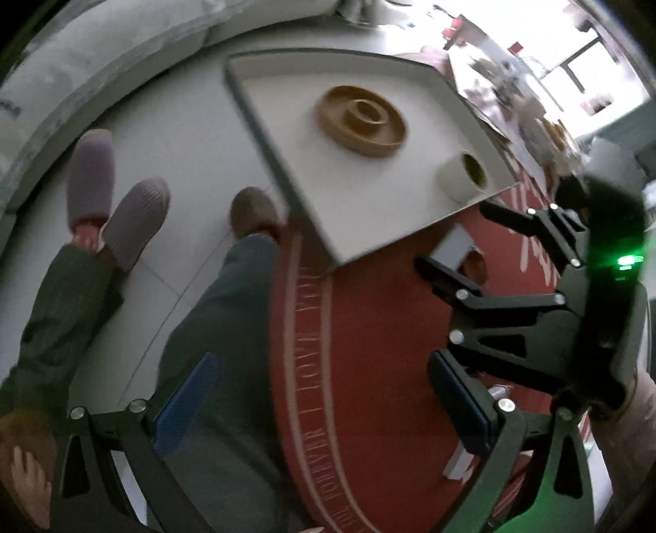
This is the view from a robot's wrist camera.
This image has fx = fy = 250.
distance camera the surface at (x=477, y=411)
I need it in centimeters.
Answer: 6.4 cm
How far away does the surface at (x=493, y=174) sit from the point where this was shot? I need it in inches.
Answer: 9.9 in
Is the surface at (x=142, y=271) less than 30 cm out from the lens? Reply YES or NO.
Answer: NO
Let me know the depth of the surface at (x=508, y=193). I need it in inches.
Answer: 10.6 in
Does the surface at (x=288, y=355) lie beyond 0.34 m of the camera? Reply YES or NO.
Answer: NO
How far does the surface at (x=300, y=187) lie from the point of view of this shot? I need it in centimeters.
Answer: 16.6 cm
